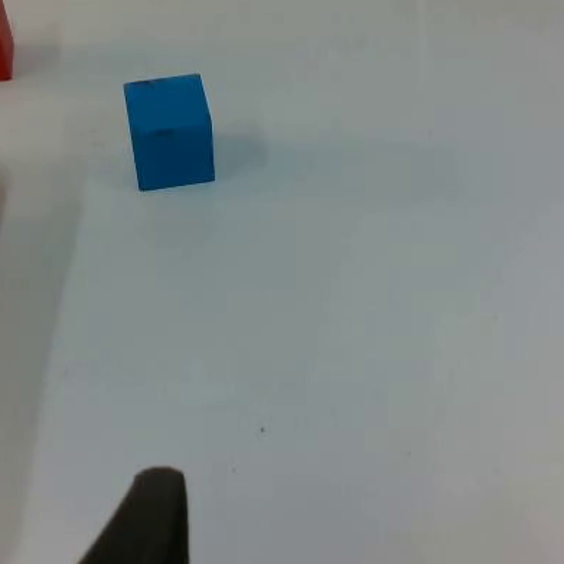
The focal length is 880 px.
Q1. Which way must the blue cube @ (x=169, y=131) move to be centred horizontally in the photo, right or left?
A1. right

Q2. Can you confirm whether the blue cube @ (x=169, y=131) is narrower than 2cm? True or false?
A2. false

